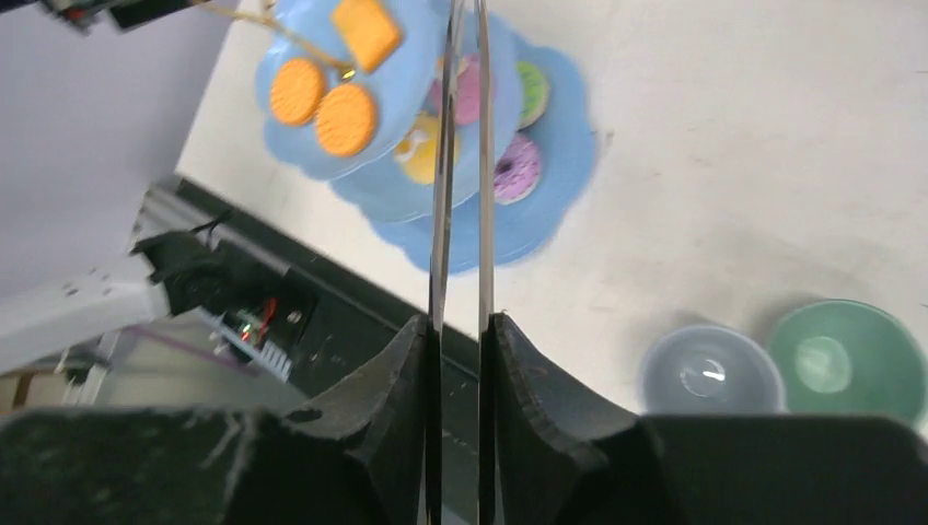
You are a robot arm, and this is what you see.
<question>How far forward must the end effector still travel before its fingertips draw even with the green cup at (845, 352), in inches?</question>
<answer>around 3.6 in</answer>
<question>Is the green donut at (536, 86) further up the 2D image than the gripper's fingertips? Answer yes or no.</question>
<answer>yes</answer>
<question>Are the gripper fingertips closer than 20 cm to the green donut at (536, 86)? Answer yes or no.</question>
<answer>no</answer>
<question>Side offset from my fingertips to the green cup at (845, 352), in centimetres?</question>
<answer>right 28.4 cm</answer>
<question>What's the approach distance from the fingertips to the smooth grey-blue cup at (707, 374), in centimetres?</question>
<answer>around 8.7 cm</answer>
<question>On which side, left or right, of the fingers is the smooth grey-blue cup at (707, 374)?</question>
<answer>right</answer>
